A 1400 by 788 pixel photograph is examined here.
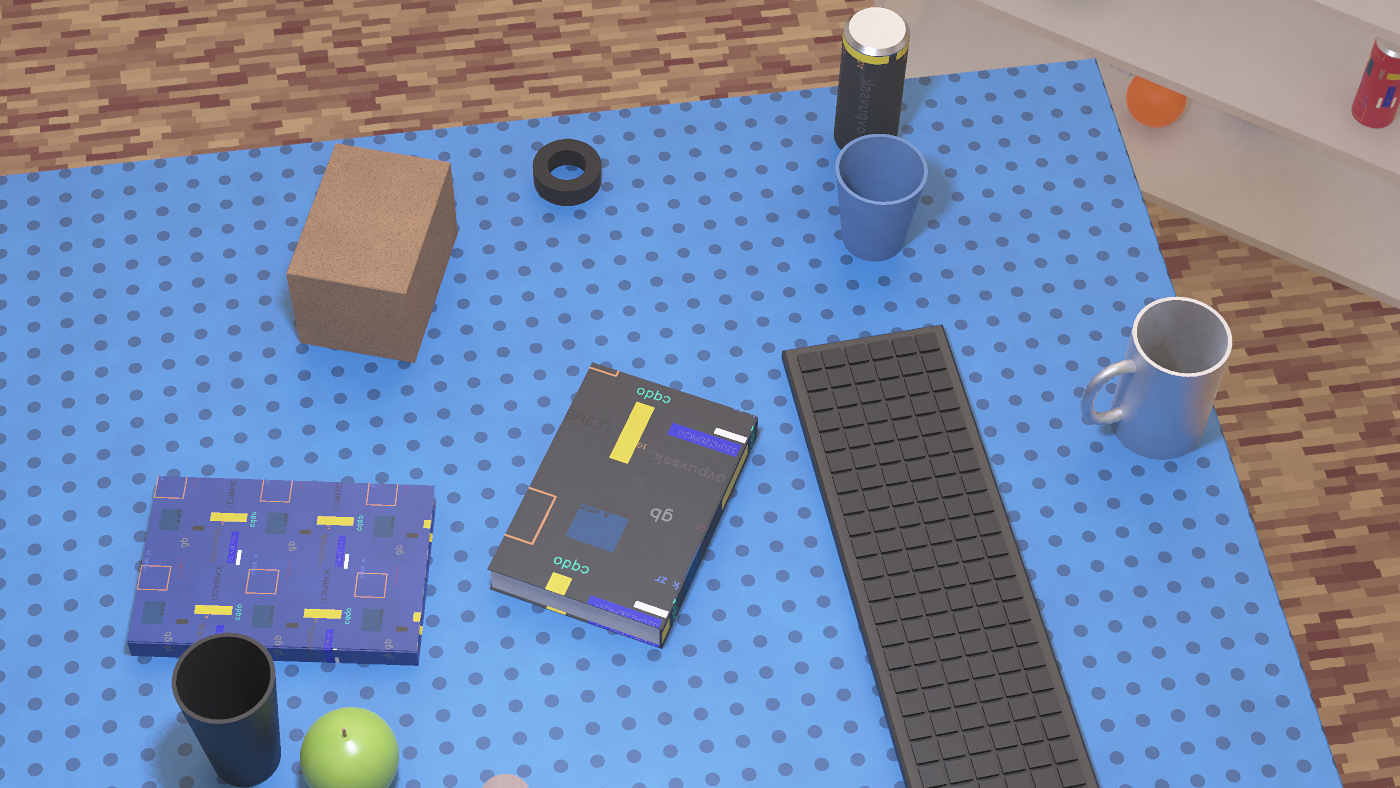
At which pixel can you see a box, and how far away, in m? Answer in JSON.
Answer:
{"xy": [373, 252], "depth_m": 1.849}

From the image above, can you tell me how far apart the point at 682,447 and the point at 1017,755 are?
34.1cm

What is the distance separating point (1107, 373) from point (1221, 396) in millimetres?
1293

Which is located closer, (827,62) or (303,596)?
(303,596)

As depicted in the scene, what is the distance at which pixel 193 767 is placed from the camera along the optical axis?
5.574 ft

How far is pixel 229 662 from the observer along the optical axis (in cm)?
165.1

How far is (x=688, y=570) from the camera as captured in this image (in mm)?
1765

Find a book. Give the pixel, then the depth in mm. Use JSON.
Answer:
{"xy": [286, 568], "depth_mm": 1769}

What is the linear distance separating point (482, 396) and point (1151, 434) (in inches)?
20.15

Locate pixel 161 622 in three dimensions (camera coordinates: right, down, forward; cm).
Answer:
(-38.5, 16.3, 174.2)

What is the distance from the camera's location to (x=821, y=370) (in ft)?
6.191

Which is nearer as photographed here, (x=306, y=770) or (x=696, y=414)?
(x=306, y=770)

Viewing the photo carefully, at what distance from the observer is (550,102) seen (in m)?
3.300

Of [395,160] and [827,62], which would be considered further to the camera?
[827,62]

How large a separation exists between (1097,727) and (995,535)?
164 millimetres

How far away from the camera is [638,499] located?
1798 mm

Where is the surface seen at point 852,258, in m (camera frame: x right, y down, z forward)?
(0.123, -0.110, 1.969)

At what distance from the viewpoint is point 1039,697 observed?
1.723m

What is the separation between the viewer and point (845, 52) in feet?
6.366
